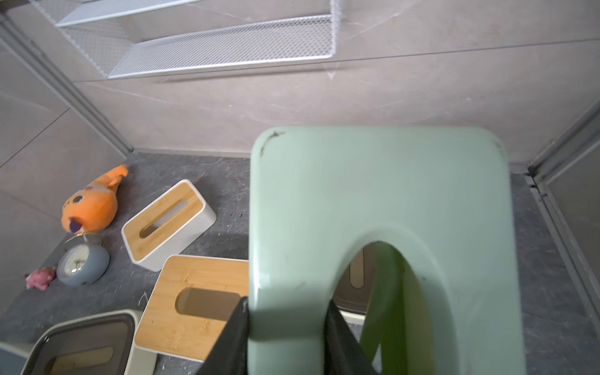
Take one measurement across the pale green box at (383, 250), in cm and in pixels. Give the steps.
Physical size ≈ 10.7 cm
Edges: (248, 250), (516, 250)
Apparent size = 516 - 248 = 268 px
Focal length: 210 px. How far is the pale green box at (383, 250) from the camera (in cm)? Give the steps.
Distance from the camera = focal length × physical size / apparent size = 210 × 10.7 / 268 = 8.4 cm
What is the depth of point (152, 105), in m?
0.599
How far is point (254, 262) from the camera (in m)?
0.082
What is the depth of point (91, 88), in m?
0.608
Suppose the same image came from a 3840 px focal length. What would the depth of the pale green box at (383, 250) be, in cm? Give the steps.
Distance from the camera = focal length × physical size / apparent size = 3840 × 10.7 / 268 = 153.3 cm
